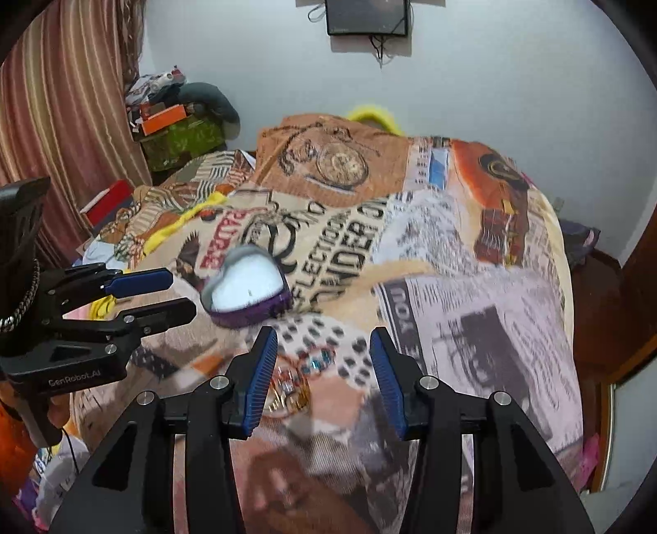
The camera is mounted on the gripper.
> Depth order question: does the spot at pixel (376, 93) come after the spot at pixel (473, 376) going away from the camera?
Yes
> Tell me the distance from the camera to the spot at pixel (335, 70).
Depth: 107.1 cm.
> Tell me how far into the scene the green bag @ (179, 138) sits, measured from the camera.
Around 122.0 cm.
> Kindly provide the distance between the green bag @ (179, 138) and the spot at pixel (473, 376).
That's roughly 170.8 cm.
